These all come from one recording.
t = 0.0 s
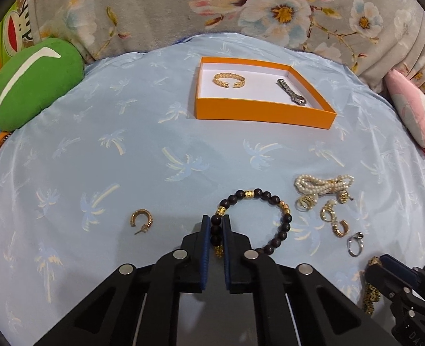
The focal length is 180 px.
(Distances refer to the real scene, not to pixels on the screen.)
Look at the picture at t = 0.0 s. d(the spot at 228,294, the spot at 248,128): 18 centimetres
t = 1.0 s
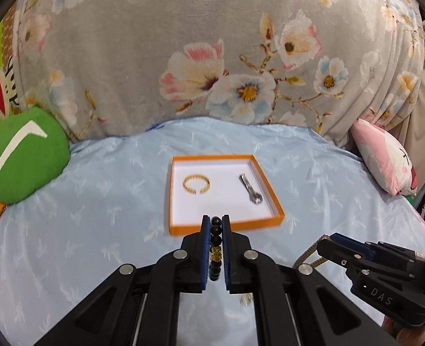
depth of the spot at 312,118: 58 centimetres
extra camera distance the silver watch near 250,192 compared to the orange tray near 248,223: 9 centimetres
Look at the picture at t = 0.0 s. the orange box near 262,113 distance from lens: 21 centimetres
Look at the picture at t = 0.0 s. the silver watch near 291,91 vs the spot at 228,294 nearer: the spot at 228,294
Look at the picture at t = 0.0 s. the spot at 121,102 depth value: 25 centimetres
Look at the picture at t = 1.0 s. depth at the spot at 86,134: 47 centimetres
